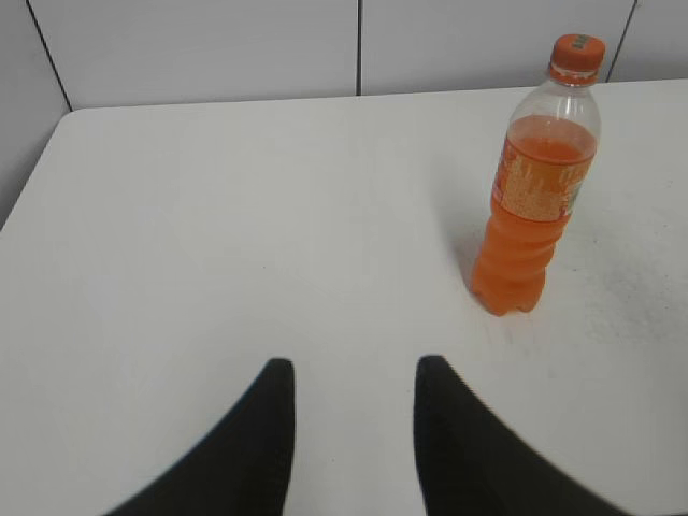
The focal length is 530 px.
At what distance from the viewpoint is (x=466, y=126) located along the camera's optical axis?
0.682 metres

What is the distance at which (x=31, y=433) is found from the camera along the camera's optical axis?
1.256 feet

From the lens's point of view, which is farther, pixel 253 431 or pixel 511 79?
pixel 511 79

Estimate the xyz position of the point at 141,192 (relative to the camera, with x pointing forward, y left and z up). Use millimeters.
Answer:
(587, 224, 52)

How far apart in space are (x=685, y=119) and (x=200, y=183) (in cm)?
61.8

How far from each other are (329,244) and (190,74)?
351 mm

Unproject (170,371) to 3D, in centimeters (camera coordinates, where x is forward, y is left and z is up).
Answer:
(41.9, 13.7, -10.3)

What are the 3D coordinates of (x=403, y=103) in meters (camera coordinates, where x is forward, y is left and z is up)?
(0.727, -0.082, 0.188)

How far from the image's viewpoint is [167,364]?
423 mm

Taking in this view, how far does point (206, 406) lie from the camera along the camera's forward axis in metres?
0.396

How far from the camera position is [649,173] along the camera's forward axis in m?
0.607

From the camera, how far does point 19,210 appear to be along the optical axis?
56.7 centimetres

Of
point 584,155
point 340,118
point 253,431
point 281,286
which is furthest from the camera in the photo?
point 340,118

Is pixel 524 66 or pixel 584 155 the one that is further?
pixel 524 66

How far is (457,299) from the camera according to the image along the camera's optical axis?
1.548 ft

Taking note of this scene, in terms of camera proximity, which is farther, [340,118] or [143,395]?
[340,118]

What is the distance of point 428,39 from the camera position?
2.356ft

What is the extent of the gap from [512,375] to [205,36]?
54.7 cm

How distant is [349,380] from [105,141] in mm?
457

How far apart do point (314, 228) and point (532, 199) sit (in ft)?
0.762

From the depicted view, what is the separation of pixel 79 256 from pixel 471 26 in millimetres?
559

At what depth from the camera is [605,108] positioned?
0.713m

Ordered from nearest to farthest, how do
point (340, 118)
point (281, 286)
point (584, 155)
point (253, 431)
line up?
point (253, 431) → point (584, 155) → point (281, 286) → point (340, 118)
